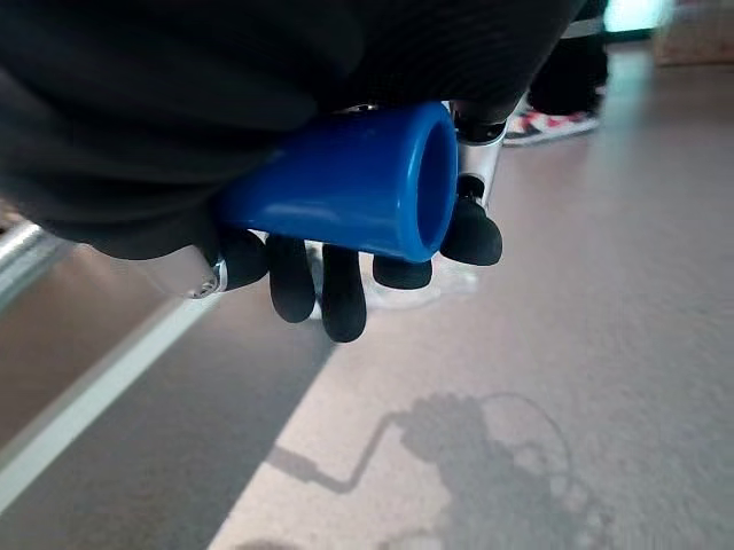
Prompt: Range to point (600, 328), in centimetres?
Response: About 53.8 centimetres from the camera.

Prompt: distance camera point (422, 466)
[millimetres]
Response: The depth is 434 millimetres.

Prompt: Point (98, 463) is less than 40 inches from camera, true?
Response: Yes.

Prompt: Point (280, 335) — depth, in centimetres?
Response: 60.3 centimetres, roughly.

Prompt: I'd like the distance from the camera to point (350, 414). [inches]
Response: The camera is 19.3 inches from point (350, 414).

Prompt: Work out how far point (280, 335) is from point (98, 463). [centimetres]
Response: About 29.3 centimetres apart.

